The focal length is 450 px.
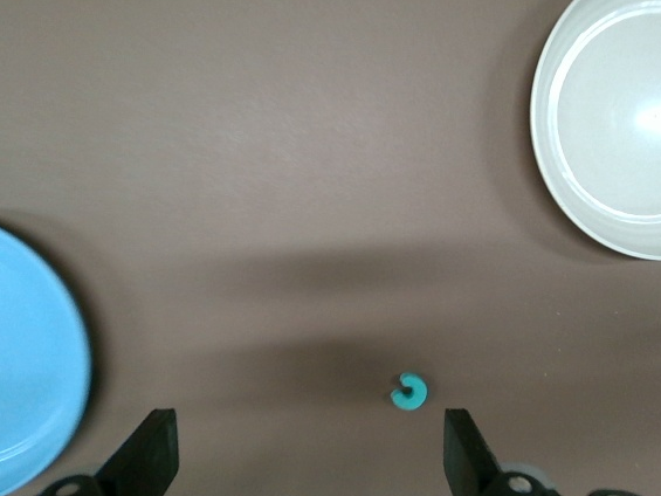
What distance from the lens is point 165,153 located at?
30.6 centimetres

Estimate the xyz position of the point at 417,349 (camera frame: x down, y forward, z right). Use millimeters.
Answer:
(73, 326, 63)

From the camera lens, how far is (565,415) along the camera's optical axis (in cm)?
33.5

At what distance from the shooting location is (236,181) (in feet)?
1.015

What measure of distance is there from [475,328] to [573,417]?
105mm

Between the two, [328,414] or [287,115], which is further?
[328,414]

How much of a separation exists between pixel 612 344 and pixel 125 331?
353mm

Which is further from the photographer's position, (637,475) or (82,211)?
(637,475)

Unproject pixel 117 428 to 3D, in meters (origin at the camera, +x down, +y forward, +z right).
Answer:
(0.129, 0.324, -0.152)

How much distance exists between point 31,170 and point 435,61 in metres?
0.281

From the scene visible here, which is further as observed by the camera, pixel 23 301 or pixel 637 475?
pixel 637 475

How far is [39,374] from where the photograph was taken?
1.020ft

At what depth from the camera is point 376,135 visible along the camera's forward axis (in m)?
0.309

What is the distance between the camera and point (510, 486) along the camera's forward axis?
0.335ft

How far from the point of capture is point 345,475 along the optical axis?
0.335m

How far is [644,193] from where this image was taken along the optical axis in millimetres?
312

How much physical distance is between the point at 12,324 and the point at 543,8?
41.8 centimetres

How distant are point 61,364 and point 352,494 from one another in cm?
22.6

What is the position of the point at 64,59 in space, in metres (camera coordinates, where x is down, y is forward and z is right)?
(-0.124, 0.298, -0.173)

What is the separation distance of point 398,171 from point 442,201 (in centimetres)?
3.8

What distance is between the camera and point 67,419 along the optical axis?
305 millimetres
